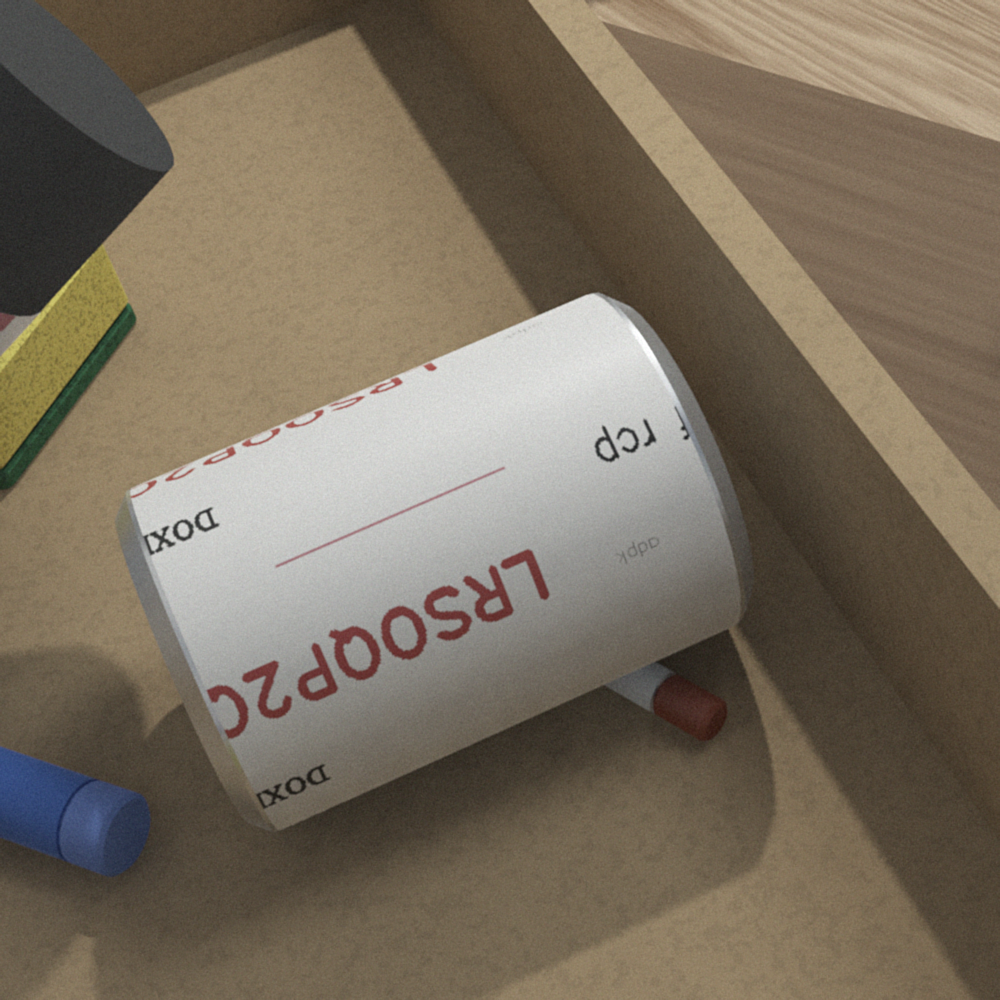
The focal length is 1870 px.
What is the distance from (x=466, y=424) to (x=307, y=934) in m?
0.108

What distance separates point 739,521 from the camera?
13.96 inches

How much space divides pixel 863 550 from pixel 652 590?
44 millimetres

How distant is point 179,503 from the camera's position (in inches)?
13.81

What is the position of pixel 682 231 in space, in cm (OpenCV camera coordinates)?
(3.8, -5.6, 39.1)

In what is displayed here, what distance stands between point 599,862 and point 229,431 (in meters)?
0.157

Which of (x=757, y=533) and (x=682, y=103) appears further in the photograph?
(x=682, y=103)

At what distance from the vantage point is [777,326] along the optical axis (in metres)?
0.356

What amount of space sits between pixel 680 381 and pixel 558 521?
1.43 inches

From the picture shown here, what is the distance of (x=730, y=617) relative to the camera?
1.210 feet

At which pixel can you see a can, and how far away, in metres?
(437, 558), 0.341 metres

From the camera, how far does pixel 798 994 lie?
0.344 m

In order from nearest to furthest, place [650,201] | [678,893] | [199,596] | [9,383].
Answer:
[199,596] < [678,893] < [650,201] < [9,383]

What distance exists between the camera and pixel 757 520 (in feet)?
1.367

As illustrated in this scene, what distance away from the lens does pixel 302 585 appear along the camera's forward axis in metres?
0.339

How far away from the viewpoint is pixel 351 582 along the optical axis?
0.339m

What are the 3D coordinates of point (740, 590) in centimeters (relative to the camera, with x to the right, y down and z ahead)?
(4.7, 1.8, 36.1)

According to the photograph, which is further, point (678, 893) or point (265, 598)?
point (678, 893)
